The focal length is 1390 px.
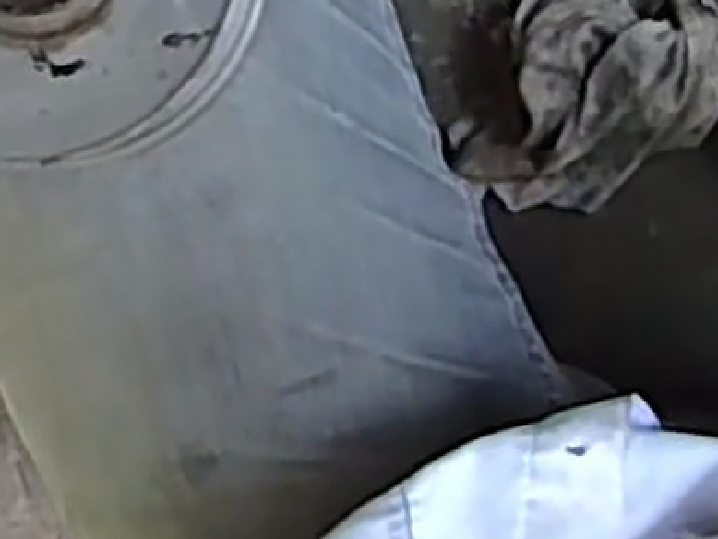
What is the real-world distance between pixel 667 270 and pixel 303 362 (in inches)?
16.40

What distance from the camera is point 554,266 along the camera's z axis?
0.864 metres

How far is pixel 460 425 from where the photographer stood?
52.9cm

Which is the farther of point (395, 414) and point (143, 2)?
point (395, 414)

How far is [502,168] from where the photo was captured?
2.681 ft

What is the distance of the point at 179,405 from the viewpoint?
0.478 m

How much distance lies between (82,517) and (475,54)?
1.428 feet

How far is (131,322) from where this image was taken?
467 mm

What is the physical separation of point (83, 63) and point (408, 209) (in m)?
0.126

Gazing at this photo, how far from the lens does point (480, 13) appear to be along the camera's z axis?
0.852 metres

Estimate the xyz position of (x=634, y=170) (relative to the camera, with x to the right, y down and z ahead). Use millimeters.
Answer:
(166, -60, 826)

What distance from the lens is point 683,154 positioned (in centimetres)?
82.2

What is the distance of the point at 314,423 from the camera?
492 mm

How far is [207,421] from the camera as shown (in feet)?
1.579

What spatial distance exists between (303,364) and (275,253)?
0.042 m

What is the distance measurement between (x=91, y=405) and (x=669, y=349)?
45.6cm

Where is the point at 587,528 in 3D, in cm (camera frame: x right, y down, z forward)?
(6.8, 7.7, 41.0)

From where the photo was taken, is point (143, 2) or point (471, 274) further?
point (471, 274)

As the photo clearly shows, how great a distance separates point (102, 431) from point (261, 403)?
54 millimetres

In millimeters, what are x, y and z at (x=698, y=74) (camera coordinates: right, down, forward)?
(189, -109, 756)
